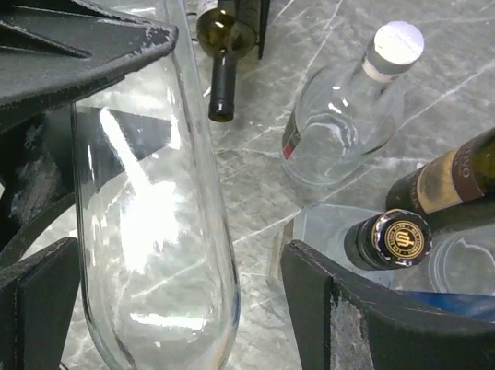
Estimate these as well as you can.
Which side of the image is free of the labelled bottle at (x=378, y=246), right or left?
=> left
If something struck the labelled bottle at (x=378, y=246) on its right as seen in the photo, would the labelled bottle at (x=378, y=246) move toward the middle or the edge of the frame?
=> the middle
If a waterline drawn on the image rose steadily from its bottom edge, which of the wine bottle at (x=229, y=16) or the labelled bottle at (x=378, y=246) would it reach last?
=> the wine bottle
